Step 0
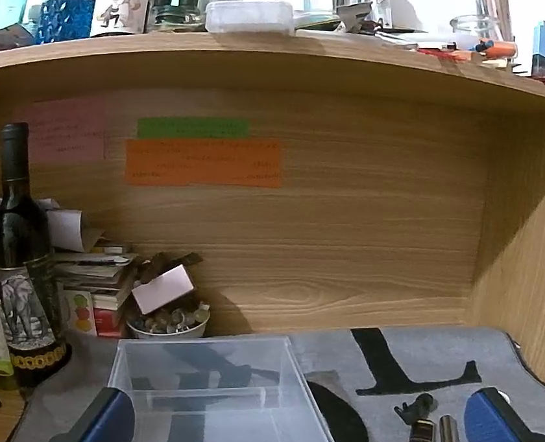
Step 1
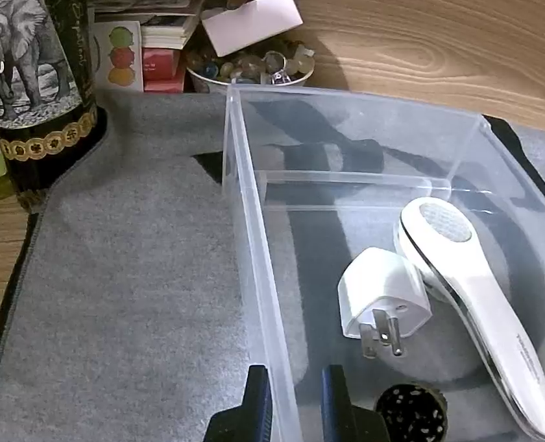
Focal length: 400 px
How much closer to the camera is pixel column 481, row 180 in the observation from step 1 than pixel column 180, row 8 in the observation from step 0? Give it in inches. 5.1 in.
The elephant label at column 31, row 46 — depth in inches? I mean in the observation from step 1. 6.4 in.
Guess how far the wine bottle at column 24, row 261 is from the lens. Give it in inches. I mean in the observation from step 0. 12.9 in.
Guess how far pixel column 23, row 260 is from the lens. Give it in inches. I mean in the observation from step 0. 12.9 in.
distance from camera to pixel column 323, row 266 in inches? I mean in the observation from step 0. 22.1 in.
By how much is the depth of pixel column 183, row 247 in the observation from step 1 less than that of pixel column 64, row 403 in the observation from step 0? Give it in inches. 4.7 in.
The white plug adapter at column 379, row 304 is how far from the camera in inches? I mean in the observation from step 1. 6.4 in.
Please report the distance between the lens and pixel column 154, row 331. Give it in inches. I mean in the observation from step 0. 17.5 in.
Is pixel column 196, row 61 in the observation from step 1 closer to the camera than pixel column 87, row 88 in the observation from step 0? Yes.
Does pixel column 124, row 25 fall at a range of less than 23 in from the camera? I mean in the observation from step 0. Yes.
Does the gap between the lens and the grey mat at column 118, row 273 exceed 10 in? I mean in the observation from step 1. No.
